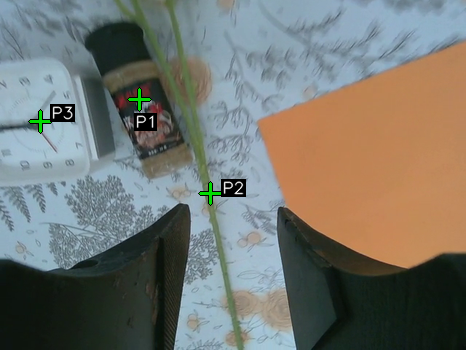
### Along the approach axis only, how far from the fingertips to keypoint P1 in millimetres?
approx. 81 millimeters

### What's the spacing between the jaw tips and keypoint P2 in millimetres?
approx. 95 millimeters

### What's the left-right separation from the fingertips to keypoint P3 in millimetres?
left 140 millimeters

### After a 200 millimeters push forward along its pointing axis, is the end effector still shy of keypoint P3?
no

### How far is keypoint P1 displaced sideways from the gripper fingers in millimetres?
left 64 millimeters

